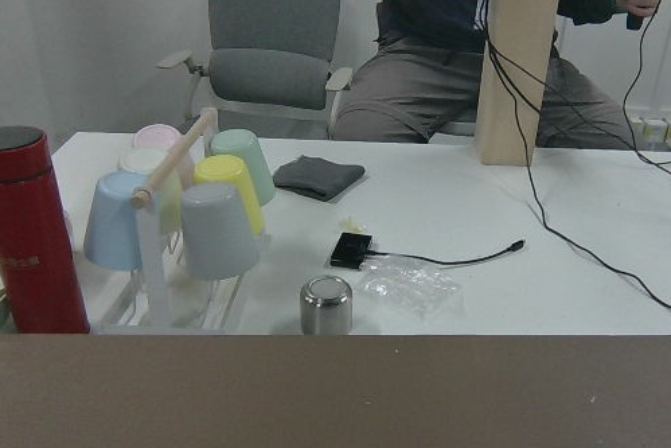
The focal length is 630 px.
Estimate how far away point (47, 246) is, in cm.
57.3
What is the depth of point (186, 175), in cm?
71.1
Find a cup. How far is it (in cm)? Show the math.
Location: (241, 143)
Opposite edges: (222, 132), (275, 188)
Apparent size = sqrt((275 - 222)^2 + (188 - 132)^2) = 77 px
True size ≈ 9.2 cm
Depth = focal length * true size / apparent size = 630 * 9.2 / 77 = 75.3 cm
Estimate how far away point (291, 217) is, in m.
0.912
